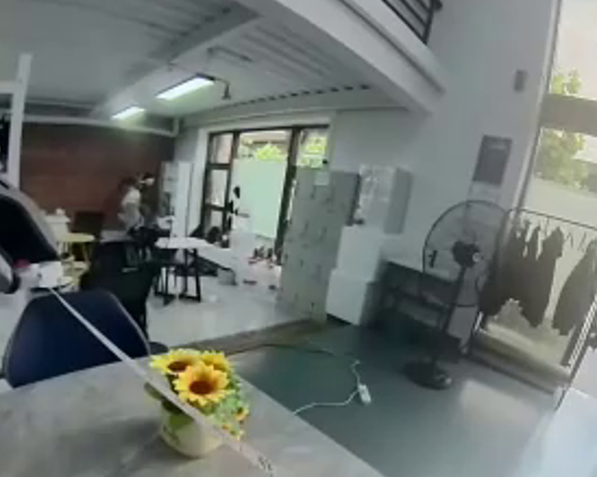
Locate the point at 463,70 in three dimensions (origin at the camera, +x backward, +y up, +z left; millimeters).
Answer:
(-3129, 1824, -1613)

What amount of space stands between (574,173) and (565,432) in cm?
235.8

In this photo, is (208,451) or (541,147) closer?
(208,451)

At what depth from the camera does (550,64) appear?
2629 mm

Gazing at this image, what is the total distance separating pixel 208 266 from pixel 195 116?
112.26 inches

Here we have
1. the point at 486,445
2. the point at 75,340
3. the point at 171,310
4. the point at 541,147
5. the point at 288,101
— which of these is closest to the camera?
the point at 75,340

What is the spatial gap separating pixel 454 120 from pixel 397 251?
4.909 feet

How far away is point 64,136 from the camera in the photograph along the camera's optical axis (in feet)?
17.060

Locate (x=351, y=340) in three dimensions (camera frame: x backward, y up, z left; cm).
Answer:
(-291.9, -94.8, -49.3)

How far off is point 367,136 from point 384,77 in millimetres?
1174

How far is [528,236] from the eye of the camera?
99.09 inches

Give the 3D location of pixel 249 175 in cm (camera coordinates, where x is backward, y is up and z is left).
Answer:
(-559.7, 105.6, 81.1)

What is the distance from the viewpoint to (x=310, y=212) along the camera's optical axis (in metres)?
3.944

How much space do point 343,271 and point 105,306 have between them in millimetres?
2756

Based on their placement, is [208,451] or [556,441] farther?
[556,441]

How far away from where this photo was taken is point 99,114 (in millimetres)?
5521

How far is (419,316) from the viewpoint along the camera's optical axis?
10.387 ft

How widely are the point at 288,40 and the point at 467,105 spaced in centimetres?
181.2

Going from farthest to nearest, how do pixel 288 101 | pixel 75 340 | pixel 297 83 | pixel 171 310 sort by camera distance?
1. pixel 288 101
2. pixel 297 83
3. pixel 171 310
4. pixel 75 340

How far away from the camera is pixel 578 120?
251.6 cm

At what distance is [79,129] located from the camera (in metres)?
5.344

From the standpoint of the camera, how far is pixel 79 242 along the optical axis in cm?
417.9

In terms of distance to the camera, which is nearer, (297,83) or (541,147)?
(541,147)
